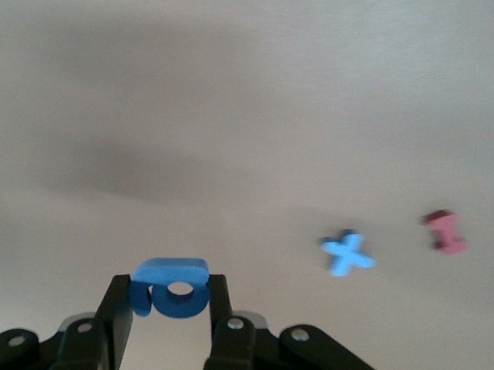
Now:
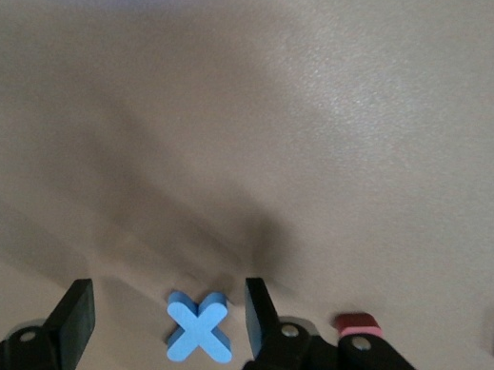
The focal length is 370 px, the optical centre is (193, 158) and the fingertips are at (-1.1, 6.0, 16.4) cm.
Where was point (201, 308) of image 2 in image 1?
[344, 240]
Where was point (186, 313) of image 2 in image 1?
[335, 247]
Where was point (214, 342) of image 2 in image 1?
[361, 258]
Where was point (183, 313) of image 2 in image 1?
[333, 247]
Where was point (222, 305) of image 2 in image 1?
[355, 234]
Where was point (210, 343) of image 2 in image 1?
[359, 259]
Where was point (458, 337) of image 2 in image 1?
out of view
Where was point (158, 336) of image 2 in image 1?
[321, 267]
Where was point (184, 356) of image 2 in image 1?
[346, 271]
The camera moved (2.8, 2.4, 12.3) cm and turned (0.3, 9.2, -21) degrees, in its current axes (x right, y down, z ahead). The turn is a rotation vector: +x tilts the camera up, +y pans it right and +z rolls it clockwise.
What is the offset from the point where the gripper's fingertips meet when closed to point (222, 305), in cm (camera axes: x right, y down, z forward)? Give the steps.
Match in image 1: (355, 234)
Lens distortion: small
With the camera's turn undone = (355, 234) rotated by (-0.3, -9.2, 21) degrees = (254, 272)
Shift in y = 272 - 305 = -33 px
Pixels from centre = 272 - 158 = 114 px
Depth = (focal length * move down - pixels from centre * move ahead) / shift = (370 * 2.4 - 114 * 12.3) / (-33) = (888 - 1402.2) / (-33) = -514.2 / (-33) = 15.6 cm
Right of the camera = (x - centre x) * depth / focal length = (222 - 193) * 15.6 / 370 = 1.2 cm
Down from the camera = (y - centre y) * depth / focal length = (305 - 158) * 15.6 / 370 = 6.2 cm
Offset = (right, down, depth) - fingertips = (1.2, 6.2, 15.6) - (-1.1, 6.0, 16.4) = (2.3, 0.2, -0.8) cm
Between the fingers? maybe
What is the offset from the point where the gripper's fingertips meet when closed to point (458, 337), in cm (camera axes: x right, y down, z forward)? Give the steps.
Match in image 1: out of view, so can't triangulate
Depth by eye: about 15.9 cm
Right of the camera: about 11.5 cm
Down from the camera: about 7.8 cm
Offset = (right, down, depth) - fingertips = (11.5, 7.8, 15.9) - (-1.1, 6.0, 16.4) = (12.6, 1.8, -0.5) cm
Between the fingers? no
